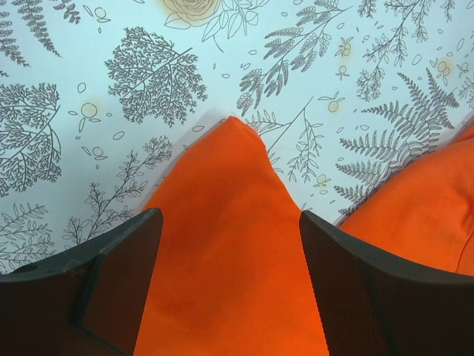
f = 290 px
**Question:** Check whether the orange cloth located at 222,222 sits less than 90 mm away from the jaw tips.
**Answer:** Yes.

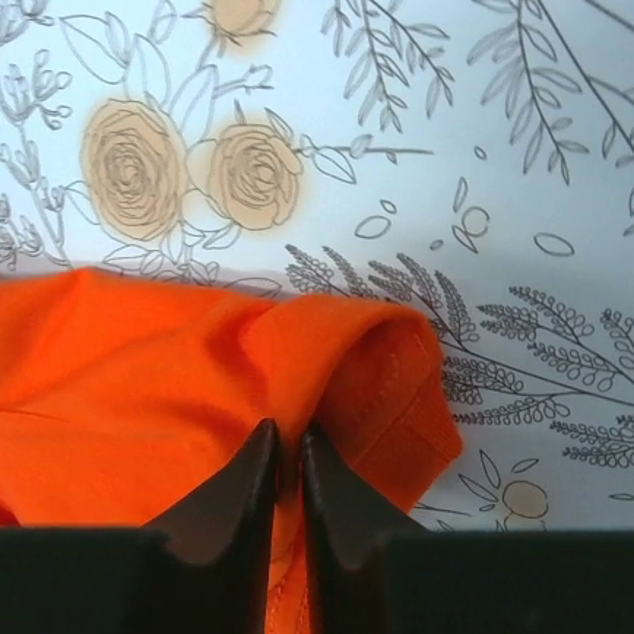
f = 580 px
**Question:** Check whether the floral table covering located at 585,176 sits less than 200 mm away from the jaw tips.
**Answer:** Yes.

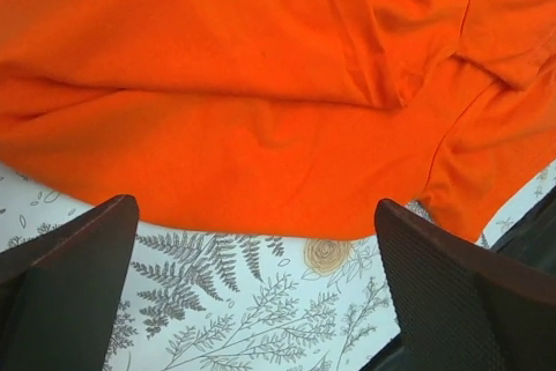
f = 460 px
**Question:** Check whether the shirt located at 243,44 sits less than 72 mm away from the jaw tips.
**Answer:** No.

